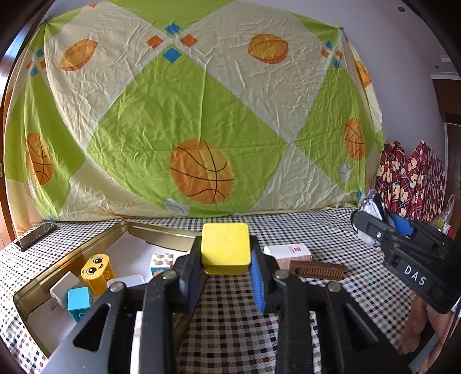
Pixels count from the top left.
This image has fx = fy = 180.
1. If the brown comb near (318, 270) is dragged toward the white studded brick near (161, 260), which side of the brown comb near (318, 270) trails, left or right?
Right
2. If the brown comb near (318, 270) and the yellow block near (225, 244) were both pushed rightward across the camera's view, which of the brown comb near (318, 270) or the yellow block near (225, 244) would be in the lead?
The brown comb
